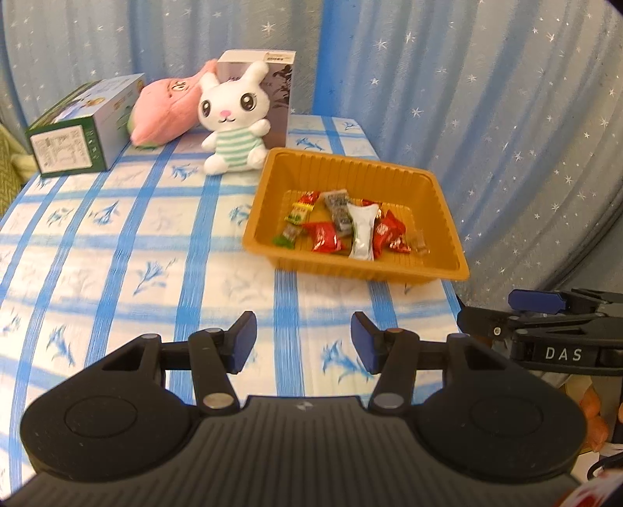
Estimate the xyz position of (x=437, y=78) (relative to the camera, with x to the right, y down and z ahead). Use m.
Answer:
(0.328, -0.417, 0.577)

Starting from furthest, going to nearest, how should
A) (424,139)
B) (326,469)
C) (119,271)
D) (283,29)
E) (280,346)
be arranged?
(424,139) → (283,29) → (119,271) → (280,346) → (326,469)

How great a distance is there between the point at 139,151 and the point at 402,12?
66.2 cm

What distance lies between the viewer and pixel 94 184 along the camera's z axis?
44.4cm

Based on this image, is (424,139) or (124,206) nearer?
(124,206)

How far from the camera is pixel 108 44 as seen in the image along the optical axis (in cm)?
54.2

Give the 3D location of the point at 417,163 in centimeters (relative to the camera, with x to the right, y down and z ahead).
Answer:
(32.2, -23.7, 76.1)

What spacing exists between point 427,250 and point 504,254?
0.876 meters

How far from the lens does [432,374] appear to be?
301 mm

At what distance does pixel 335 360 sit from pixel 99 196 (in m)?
0.475

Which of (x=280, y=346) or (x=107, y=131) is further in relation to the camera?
(x=107, y=131)

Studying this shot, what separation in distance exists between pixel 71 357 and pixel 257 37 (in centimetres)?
69.8

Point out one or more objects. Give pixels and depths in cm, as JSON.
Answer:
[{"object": "orange ribbed plastic tray", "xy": [448, 230], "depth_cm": 36.8}, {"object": "blue-checked tablecloth", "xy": [117, 242], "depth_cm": 37.1}, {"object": "wrapped snacks", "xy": [343, 226], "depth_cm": 40.5}]

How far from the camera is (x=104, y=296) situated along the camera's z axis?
1.034 ft

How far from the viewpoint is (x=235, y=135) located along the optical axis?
1.456ft

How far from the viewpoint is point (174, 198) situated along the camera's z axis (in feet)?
1.446

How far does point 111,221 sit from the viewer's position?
39.3 cm

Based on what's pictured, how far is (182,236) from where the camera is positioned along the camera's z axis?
1.292ft
